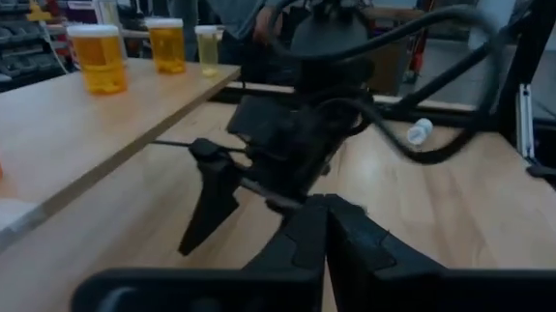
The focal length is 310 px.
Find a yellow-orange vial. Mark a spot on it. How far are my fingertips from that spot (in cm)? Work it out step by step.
Where the fingertips would meet: at (328, 212), depth ≈ 11.0 cm
Yellow-orange vial: at (95, 38), depth ≈ 30.7 cm
Forward = object depth - fingertip depth = 30.7 - 11.0 = 19.7 cm
Right of the fingertips ≈ -21.3 cm
Down from the fingertips ≈ -13.8 cm
Total distance = √(forward² + right² + down²) = √(19.7² + (-21.3)² + (-13.8)²) = 32.1 cm
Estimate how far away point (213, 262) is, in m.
0.328
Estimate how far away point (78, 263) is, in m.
0.318
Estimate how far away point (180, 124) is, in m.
0.646
